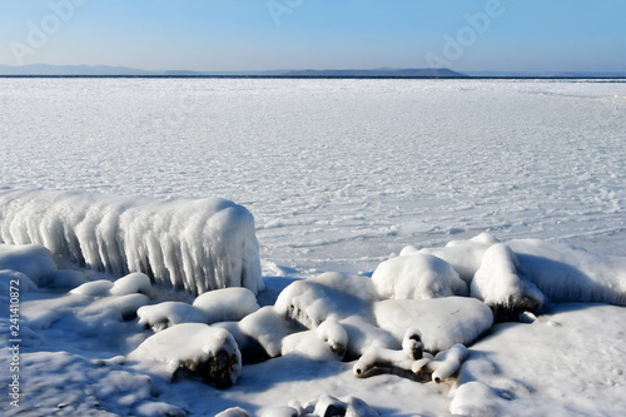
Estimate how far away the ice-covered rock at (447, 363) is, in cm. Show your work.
Edges: (431, 379), (468, 349)
Actual span ≈ 27.8 cm
Span in pixels = √((468 - 431)² + (379 - 349)²) = 48 px
Focal length ≈ 510 px
Distance from the camera = focal length × actual span / span in pixels = 510 × 27.8 / 48 = 295.4 cm
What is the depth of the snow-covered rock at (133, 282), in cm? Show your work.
Edges: (109, 290), (151, 288)
Actual span ≈ 35.6 cm
Span in pixels = √((151 - 109)² + (290 - 288)²) = 42 px
Distance from the camera = focal length × actual span / span in pixels = 510 × 35.6 / 42 = 432.3 cm
